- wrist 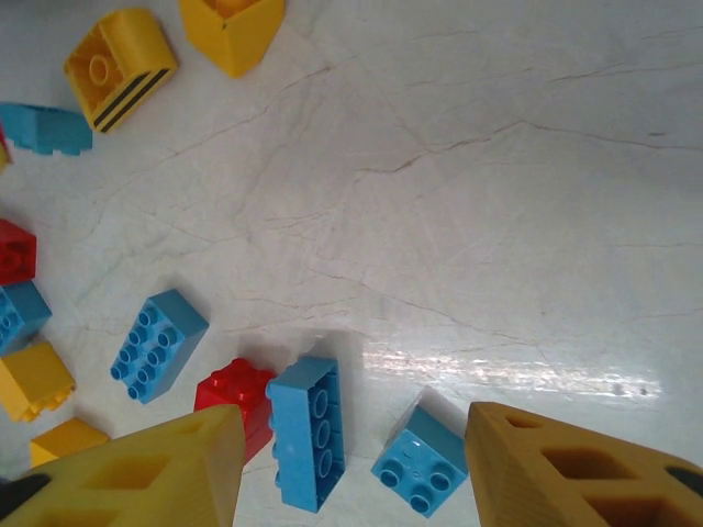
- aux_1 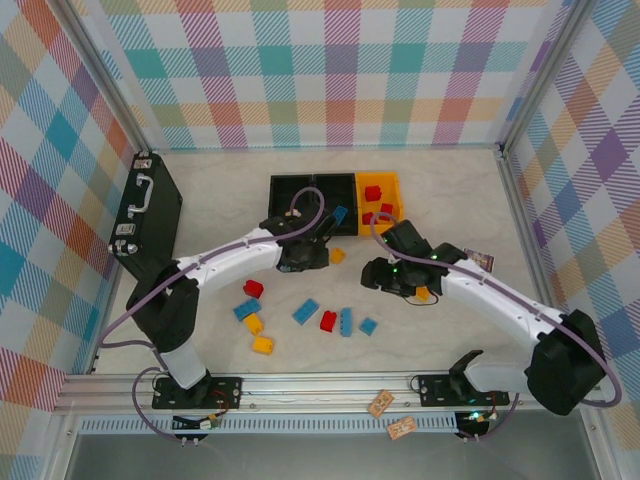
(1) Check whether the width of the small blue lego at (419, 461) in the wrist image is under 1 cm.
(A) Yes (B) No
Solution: (B) No
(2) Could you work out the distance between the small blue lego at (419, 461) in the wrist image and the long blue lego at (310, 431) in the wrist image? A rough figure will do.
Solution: 5 cm
